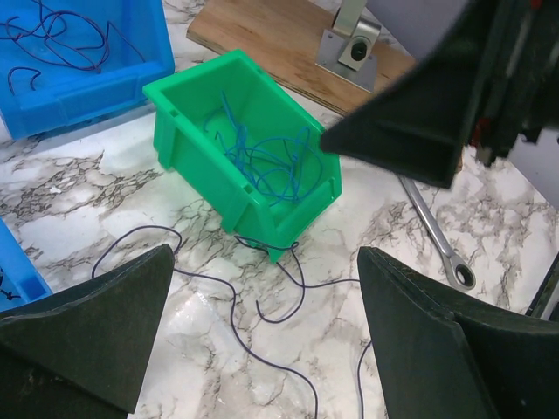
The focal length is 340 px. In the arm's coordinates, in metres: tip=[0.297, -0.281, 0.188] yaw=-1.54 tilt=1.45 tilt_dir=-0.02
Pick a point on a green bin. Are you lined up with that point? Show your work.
Green bin: pixel (187, 96)
Going straight down, the gripper lands at: (200, 337)
Offset right in the picture ≈ -0.050 m
Offset up in the picture ≈ 0.203 m
Picture right, in the arm's axes = (cos(yaw), sin(yaw)) = (cos(-1.54), sin(-1.54)) = (0.031, -1.000)
Picture up, in the arm's axes = (-sin(yaw), cos(yaw)) = (1.000, 0.031)
Move = offset right × picture right + offset up × picture up = -0.050 × (0.031, -1.000) + 0.203 × (1.000, 0.031) = (0.201, 0.056) m
Goal = tip + move = (0.297, -0.281) + (0.201, 0.056) = (0.498, -0.225) m
Length of the move = √(0.201² + 0.056²) = 0.209 m
Lined up (within 0.02 m)? 0.209 ≥ 0.02, so no
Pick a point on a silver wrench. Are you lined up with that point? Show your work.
Silver wrench: pixel (460, 277)
Going straight down, the gripper lands at: (200, 337)
Offset right in the picture ≈ 0.313 m
Offset up in the picture ≈ 0.098 m
Picture right, in the arm's axes = (cos(yaw), sin(yaw)) = (cos(-1.54), sin(-1.54)) = (0.031, -1.000)
Picture up, in the arm's axes = (-sin(yaw), cos(yaw)) = (1.000, 0.031)
Move = offset right × picture right + offset up × picture up = 0.313 × (0.031, -1.000) + 0.098 × (1.000, 0.031) = (0.108, -0.310) m
Goal = tip + move = (0.297, -0.281) + (0.108, -0.310) = (0.405, -0.591) m
Length of the move = √(0.108² + (-0.310)²) = 0.328 m
Lined up (within 0.02 m)? 0.328 ≥ 0.02, so no
